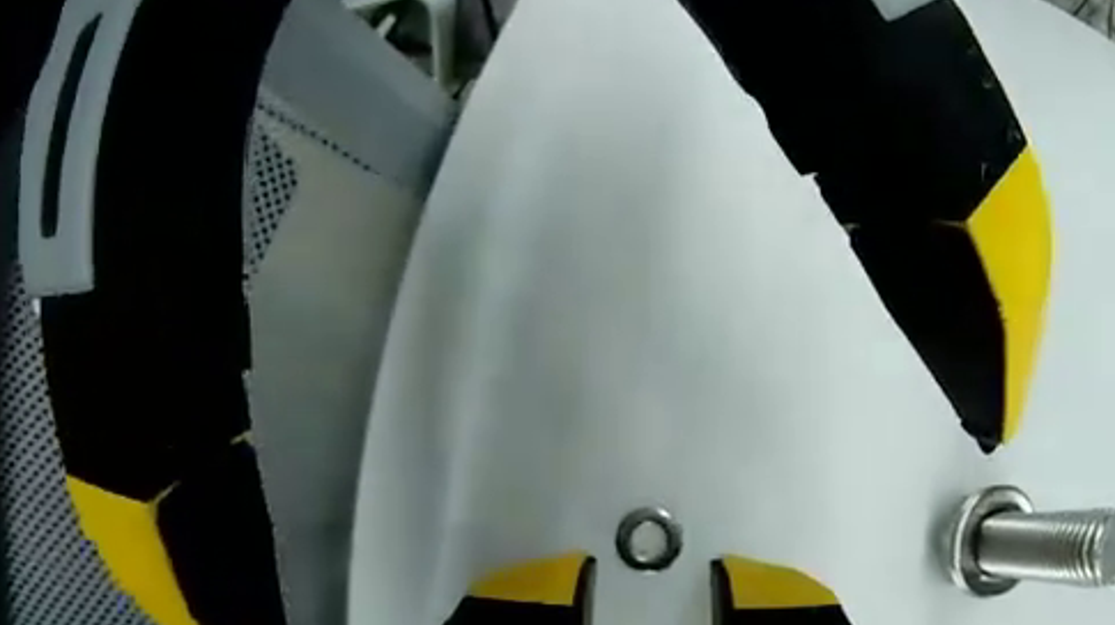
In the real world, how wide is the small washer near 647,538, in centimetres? 1.9 cm
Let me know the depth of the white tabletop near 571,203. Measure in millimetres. 168 mm
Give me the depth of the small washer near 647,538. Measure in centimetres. 13.4 cm
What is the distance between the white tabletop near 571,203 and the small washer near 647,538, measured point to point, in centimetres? 11.5 cm
